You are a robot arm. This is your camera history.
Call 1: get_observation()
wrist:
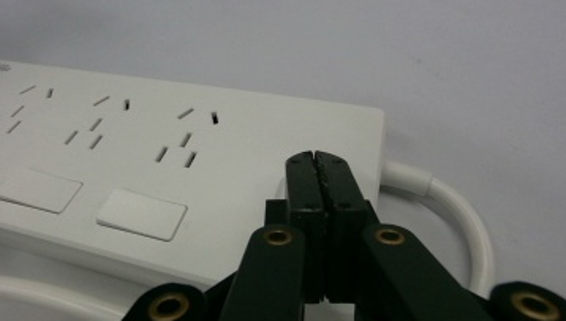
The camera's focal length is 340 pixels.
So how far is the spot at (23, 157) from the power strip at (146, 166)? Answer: ~5.5 cm.
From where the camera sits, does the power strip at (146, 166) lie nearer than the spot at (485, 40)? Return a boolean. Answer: True
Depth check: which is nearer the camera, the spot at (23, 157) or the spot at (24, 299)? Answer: The spot at (24, 299).
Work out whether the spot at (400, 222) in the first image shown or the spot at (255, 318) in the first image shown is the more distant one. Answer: The spot at (400, 222) in the first image shown.
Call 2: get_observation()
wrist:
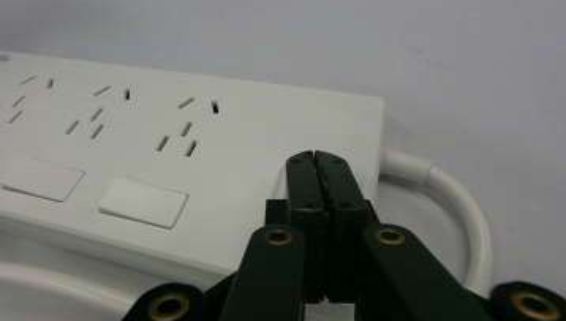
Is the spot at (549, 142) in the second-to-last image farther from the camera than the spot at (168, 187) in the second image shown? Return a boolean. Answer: True
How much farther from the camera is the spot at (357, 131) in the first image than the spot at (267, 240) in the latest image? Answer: 6.4 cm.
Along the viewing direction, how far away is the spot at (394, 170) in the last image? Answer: ~13.7 cm.
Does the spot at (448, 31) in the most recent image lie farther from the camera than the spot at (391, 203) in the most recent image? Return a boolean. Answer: True
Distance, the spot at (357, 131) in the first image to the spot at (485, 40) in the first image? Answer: ~13.2 cm.
